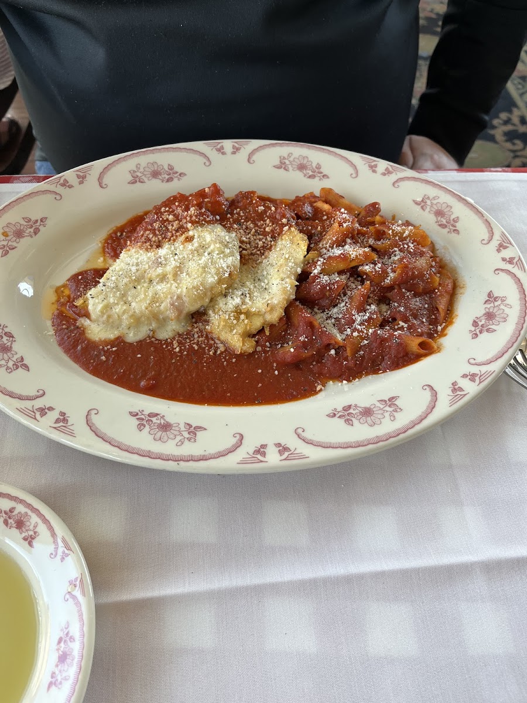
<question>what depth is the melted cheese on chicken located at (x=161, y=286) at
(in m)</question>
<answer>0.399</answer>
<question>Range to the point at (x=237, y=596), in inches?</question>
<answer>12.0</answer>
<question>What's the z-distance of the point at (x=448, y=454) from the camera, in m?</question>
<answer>0.348</answer>
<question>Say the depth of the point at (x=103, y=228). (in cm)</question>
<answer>45.2</answer>
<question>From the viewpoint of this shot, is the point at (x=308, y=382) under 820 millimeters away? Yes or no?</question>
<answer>Yes.</answer>
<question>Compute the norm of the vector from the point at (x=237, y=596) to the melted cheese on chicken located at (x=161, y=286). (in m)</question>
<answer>0.178</answer>
